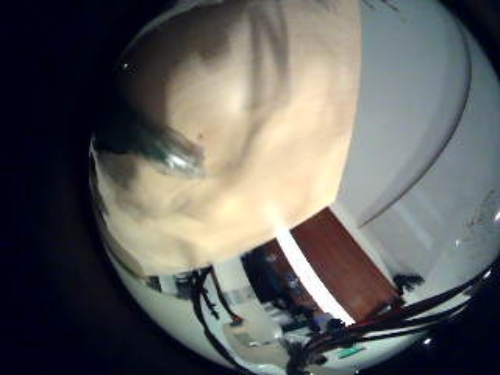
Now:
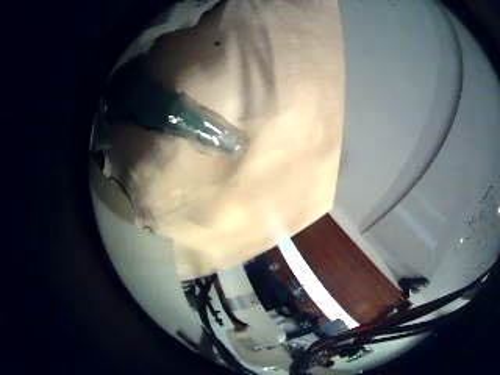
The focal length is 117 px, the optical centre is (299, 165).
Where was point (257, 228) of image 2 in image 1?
[256, 221]
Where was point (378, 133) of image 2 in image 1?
[382, 129]
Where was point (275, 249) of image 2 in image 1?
[274, 241]
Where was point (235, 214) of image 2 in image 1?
[233, 206]
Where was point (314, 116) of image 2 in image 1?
[325, 100]
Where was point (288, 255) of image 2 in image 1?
[286, 248]
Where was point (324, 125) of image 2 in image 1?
[334, 112]
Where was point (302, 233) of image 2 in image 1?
[301, 226]
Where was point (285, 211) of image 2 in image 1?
[286, 204]
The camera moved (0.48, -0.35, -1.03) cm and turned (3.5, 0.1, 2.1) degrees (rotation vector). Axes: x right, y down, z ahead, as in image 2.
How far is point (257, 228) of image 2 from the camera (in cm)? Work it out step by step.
Same point in image 1: (256, 221)
Lens distortion: too large to triangulate
Depth by eye ~ 14.9 cm
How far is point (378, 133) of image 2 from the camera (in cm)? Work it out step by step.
Same point in image 1: (382, 129)
Lens distortion: too large to triangulate
Depth by eye ~ 52.7 cm
